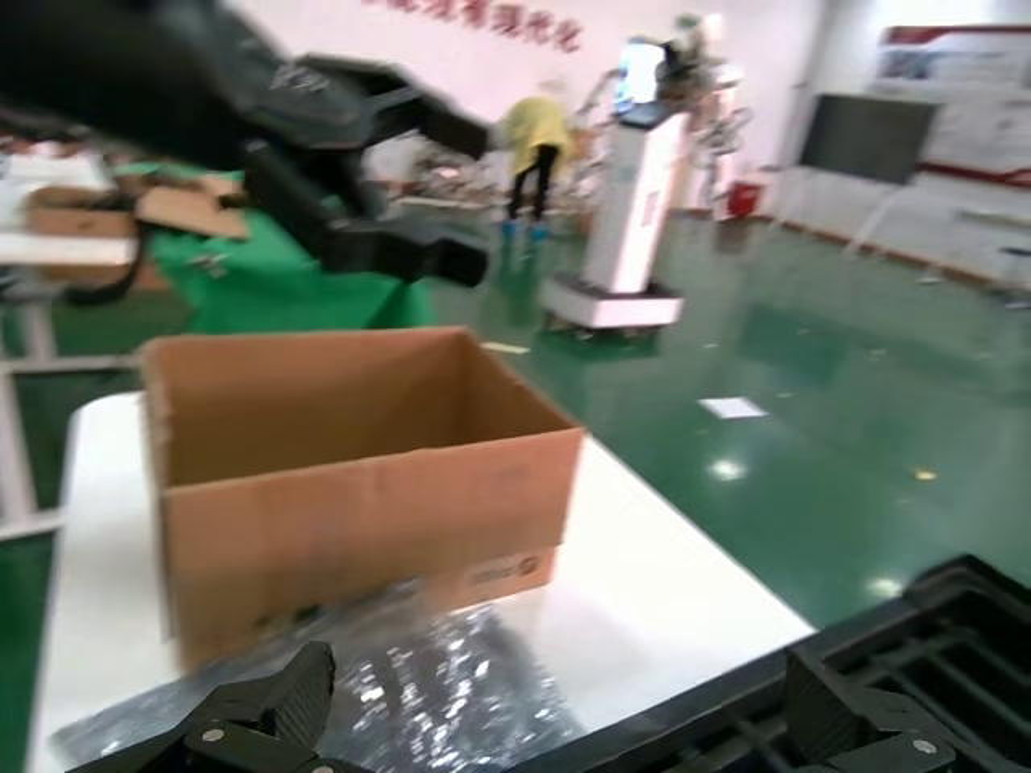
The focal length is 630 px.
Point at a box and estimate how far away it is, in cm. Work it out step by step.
Position in the image: (334, 466)
Opposite edges: (160, 504), (577, 454)
Apparent span = √((577 - 160)² + (504 - 454)²) = 420 px
Physical span ≈ 30.3 cm
Depth = focal length × physical span / apparent span = 630 × 30.3 / 420 = 45.5 cm
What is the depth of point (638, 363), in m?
3.279
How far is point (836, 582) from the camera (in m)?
1.851
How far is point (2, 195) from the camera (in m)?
1.480
